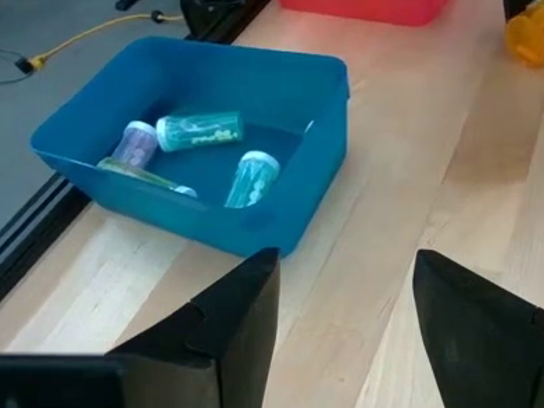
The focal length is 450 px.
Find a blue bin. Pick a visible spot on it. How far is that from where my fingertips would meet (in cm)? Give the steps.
Where the fingertips would meet: pixel (349, 273), depth ≈ 11.0 cm
Blue bin: pixel (170, 77), depth ≈ 36.4 cm
Forward = object depth - fingertip depth = 36.4 - 11.0 = 25.4 cm
Right of the fingertips ≈ -12.2 cm
Down from the fingertips ≈ -11.4 cm
Distance = sqrt(forward^2 + right^2 + down^2) = sqrt(25.4^2 + (-12.2)^2 + (-11.4)^2) = 30.4 cm
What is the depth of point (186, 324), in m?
0.068
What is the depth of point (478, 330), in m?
0.074
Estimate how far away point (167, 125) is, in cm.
34.0
